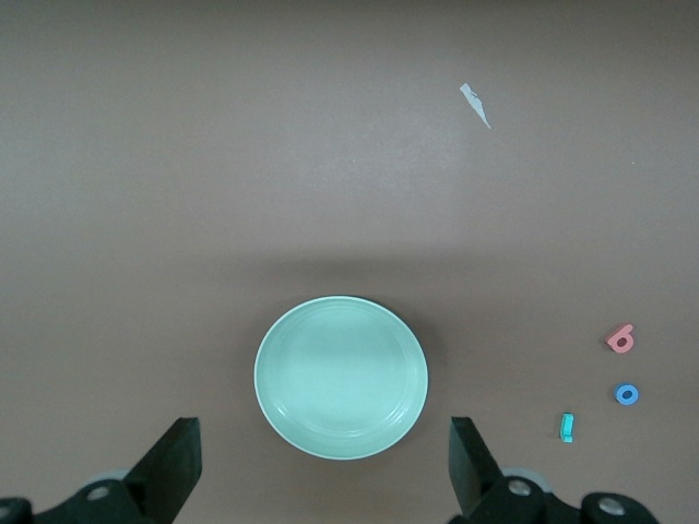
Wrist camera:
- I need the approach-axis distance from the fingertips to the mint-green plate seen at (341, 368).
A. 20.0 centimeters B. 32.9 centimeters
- B. 32.9 centimeters
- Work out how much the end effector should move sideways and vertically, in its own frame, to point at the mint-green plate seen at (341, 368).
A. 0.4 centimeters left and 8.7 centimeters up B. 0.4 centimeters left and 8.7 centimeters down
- B. 0.4 centimeters left and 8.7 centimeters down
